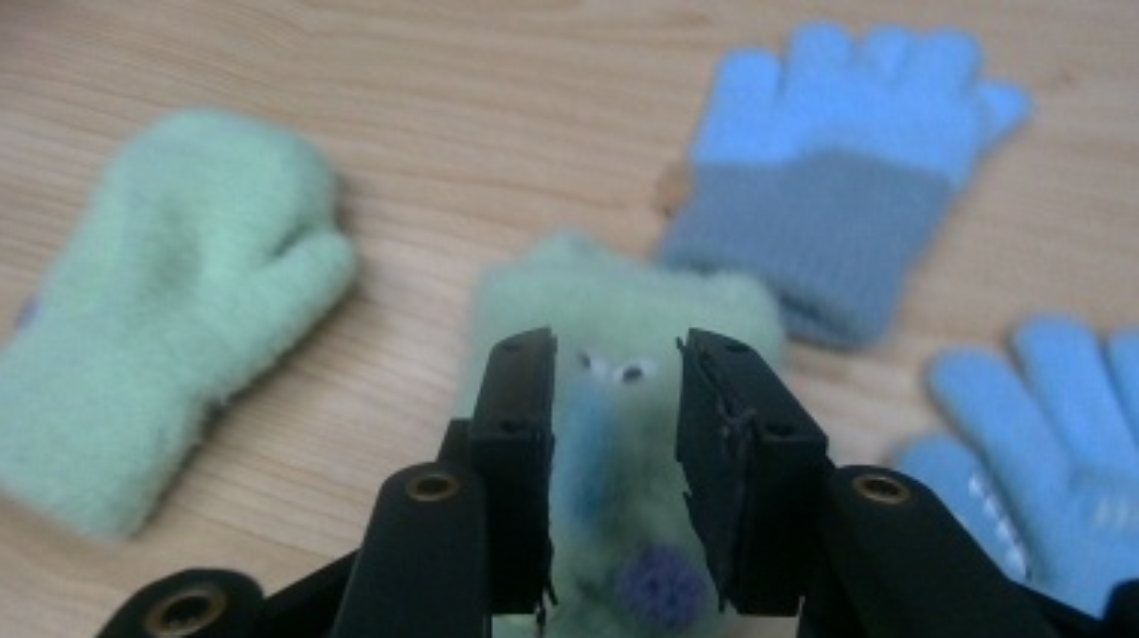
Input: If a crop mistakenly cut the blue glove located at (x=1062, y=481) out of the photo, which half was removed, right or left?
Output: right
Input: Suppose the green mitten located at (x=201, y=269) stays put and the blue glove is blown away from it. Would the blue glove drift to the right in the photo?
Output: yes
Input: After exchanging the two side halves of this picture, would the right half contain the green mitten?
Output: yes
